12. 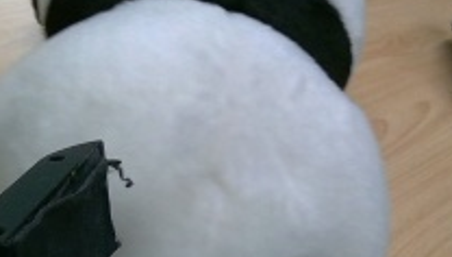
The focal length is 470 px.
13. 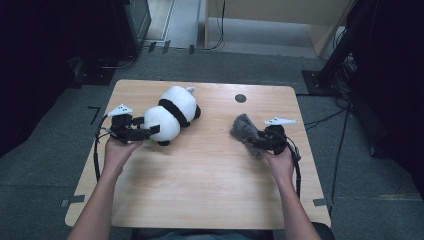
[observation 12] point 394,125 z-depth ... 31 centimetres.
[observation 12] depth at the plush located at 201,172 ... 12 centimetres.
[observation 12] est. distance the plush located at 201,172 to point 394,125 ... 23 centimetres.
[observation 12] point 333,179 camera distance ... 12 centimetres.
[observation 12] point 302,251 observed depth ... 12 centimetres.
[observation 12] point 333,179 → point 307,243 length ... 2 centimetres.
